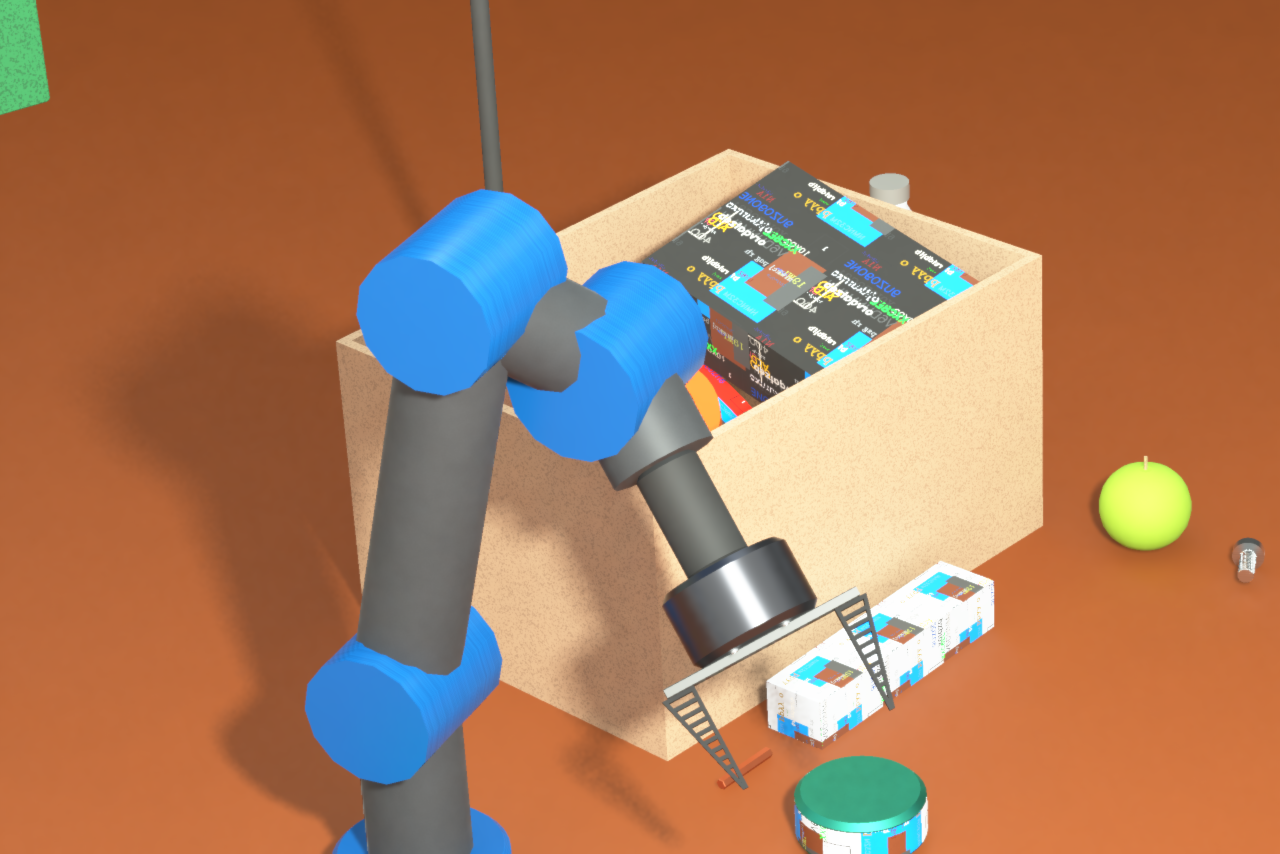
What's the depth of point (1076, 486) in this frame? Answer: roughly 9.3 ft
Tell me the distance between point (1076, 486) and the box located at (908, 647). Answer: roughly 1.0 ft
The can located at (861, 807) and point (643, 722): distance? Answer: roughly 0.6 ft
